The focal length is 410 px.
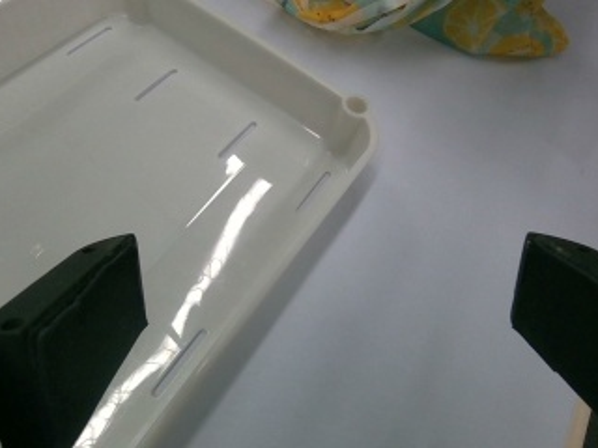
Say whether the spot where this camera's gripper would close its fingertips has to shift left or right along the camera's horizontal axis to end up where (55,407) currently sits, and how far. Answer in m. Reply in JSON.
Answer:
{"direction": "left", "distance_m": 0.043}

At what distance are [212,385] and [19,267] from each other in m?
0.108

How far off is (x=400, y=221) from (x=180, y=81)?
0.530 ft

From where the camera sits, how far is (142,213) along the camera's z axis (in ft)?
0.698

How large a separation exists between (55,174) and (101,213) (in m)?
0.035

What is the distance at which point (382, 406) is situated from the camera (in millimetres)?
195

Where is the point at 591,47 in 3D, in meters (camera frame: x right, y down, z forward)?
(0.255, -0.154, 0.359)

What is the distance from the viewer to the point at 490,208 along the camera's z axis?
260 mm

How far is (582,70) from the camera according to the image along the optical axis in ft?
1.121

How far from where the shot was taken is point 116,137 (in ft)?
0.750

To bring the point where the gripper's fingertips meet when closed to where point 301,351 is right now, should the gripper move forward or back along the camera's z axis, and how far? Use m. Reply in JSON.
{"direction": "forward", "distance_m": 0.085}

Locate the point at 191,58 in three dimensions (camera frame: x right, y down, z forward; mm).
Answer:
(-70, -108, 261)

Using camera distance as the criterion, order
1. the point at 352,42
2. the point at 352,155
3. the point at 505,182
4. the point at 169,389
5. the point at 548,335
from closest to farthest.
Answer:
the point at 548,335
the point at 169,389
the point at 352,155
the point at 505,182
the point at 352,42

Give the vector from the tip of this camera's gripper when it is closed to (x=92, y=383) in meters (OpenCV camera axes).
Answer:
(-0.043, 0.020, -0.044)

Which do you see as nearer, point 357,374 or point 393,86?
point 357,374

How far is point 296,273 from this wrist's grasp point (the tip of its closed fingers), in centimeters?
10.3

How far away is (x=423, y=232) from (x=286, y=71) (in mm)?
123

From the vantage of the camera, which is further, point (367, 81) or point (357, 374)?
point (367, 81)

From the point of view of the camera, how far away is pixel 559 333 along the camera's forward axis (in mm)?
81

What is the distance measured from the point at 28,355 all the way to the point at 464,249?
0.232 m

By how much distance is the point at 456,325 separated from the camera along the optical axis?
22.1 cm

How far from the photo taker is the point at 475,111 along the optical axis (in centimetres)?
29.4

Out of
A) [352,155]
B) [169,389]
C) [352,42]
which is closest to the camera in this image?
[169,389]

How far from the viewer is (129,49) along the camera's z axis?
0.841 ft

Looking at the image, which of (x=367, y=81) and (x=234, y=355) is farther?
(x=367, y=81)

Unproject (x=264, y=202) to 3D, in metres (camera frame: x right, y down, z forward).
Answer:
(-0.020, -0.012, 0.229)

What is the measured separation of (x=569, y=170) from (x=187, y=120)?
26.2 centimetres
